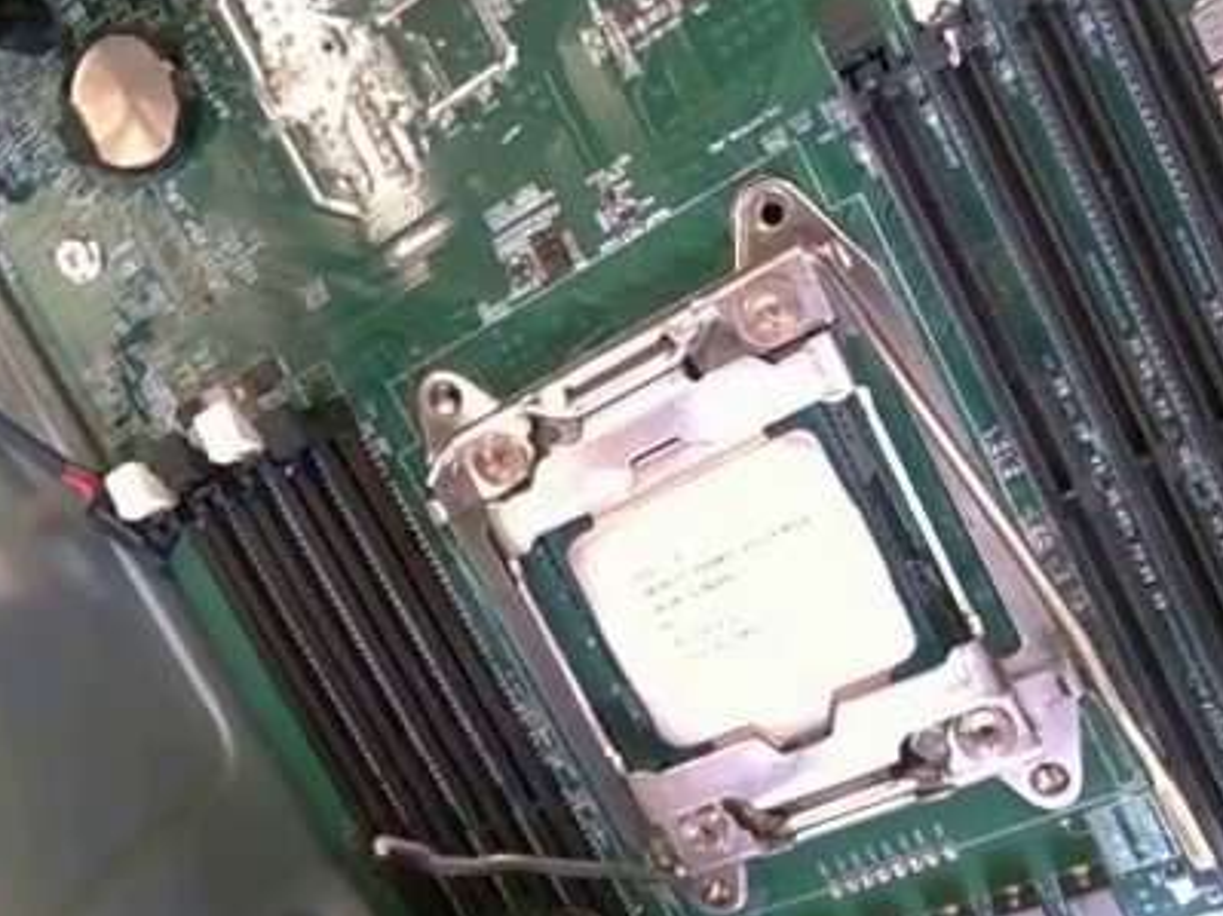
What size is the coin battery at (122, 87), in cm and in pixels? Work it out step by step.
Real span ≈ 2.2 cm
Endpoints: (96, 39), (162, 161)
Span in the image = √((162 − 96)² + (161 − 39)²) = 139 px
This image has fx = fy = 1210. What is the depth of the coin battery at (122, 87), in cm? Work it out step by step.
Depth = focal length × real span / span in the image = 1210 × 2.2 / 139 = 19.2 cm
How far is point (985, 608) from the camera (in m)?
0.177
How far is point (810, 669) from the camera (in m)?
0.184
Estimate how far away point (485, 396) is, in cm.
19.3
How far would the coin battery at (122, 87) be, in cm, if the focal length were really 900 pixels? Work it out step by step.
Depth = focal length × real span / span in the image = 900 × 2.2 / 139 = 14.2 cm
